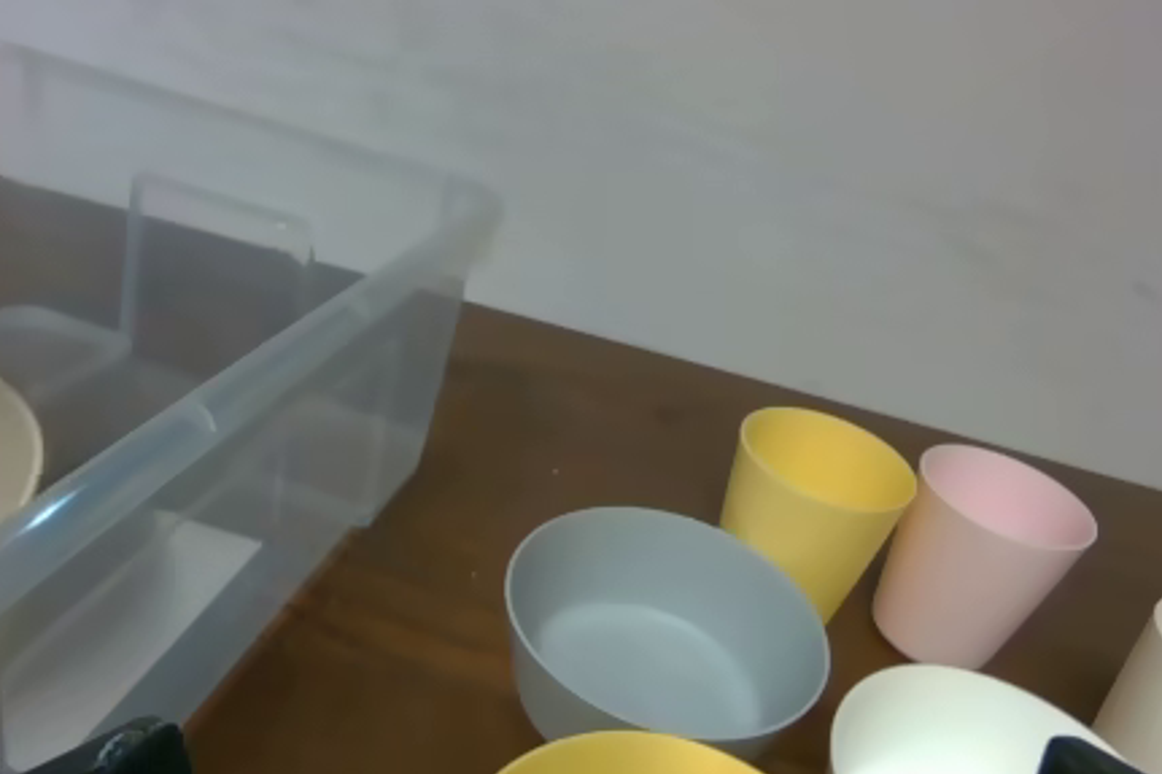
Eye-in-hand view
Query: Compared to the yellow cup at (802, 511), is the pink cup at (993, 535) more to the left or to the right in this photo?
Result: right
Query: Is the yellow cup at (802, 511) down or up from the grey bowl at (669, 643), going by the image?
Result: up
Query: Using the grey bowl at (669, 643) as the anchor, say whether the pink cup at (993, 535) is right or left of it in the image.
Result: right
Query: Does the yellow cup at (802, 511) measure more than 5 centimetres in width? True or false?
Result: true
